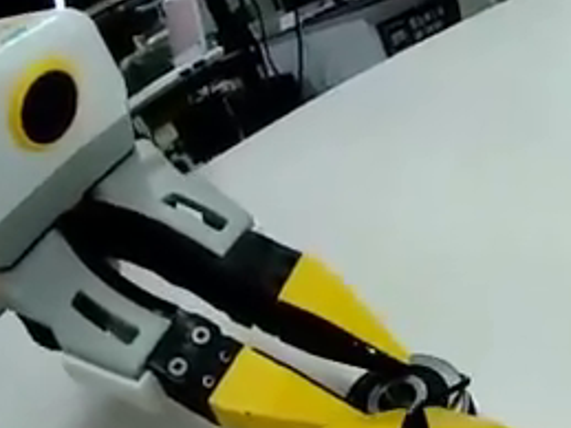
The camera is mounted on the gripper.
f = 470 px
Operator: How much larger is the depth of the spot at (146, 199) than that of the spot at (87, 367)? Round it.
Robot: 4 cm.
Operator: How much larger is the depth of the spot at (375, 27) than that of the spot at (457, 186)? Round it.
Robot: 164 cm.
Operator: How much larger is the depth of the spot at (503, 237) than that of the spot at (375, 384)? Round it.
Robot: 6 cm.
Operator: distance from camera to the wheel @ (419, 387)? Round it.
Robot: 13 cm.
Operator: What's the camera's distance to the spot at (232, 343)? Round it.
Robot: 13 cm.
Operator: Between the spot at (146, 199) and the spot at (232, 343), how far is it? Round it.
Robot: 6 cm.
